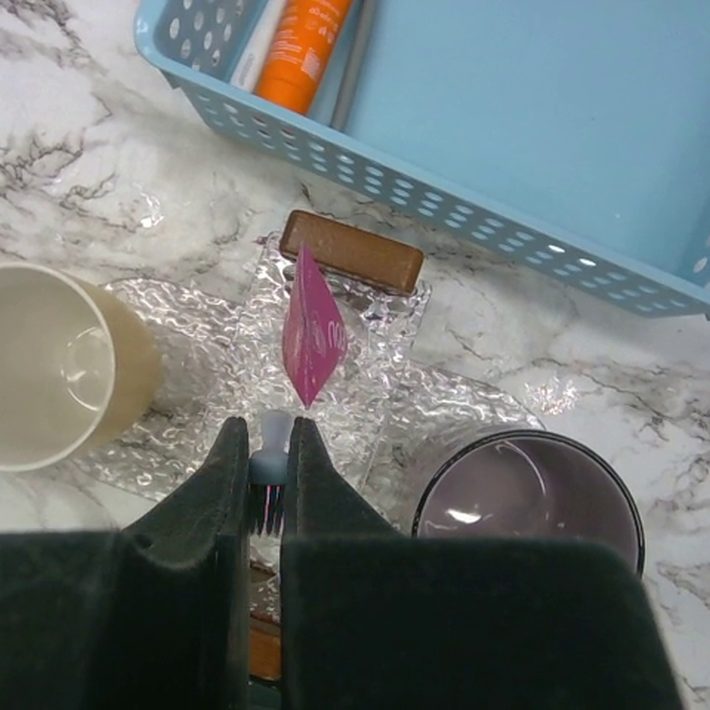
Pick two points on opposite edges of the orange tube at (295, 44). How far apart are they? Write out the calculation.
Actual size ≈ 2.9 cm
Endpoints: (275, 37), (329, 58)
Size in the image = √((329 - 275)² + (58 - 37)²) = 58 px
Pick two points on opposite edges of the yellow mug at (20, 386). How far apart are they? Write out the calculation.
Actual size ≈ 8.0 cm
Endpoints: (16, 471), (26, 264)
Size in the image = √((26 - 16)² + (471 - 264)²) = 207 px
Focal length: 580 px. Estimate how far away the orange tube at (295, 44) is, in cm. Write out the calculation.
Distance = focal length · actual size / size in the image = 580 · 2.9 / 58 = 29.0 cm
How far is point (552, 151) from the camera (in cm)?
31.1
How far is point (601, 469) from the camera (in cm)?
22.0
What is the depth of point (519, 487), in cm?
30.3
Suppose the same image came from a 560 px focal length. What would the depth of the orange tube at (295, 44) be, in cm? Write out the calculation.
Distance = focal length · actual size / size in the image = 560 · 2.9 / 58 = 28.0 cm
